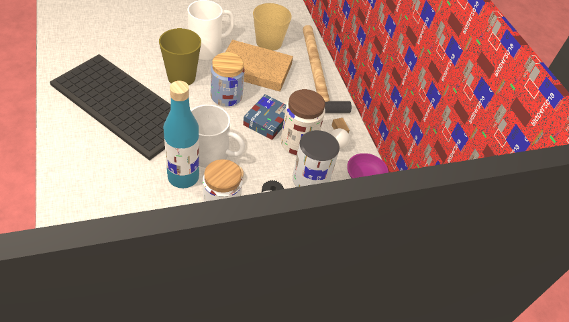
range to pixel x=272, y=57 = 1.25 m
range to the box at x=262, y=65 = 1.23 m
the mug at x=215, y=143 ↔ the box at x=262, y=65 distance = 0.30 m
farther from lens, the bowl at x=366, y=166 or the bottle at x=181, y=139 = The bowl
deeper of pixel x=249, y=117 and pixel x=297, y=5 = Pixel x=297, y=5
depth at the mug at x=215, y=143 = 1.01 m
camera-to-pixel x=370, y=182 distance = 0.41 m
